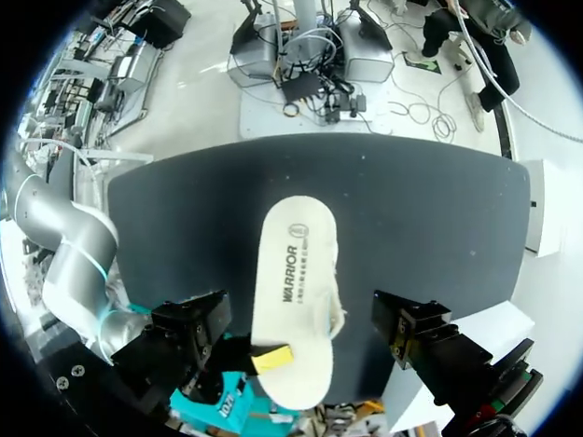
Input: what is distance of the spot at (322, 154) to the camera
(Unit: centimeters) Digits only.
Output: 29.6
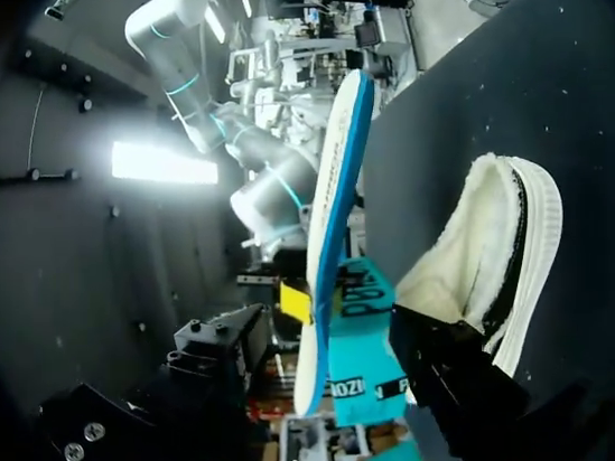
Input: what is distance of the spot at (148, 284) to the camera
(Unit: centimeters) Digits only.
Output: 263.3
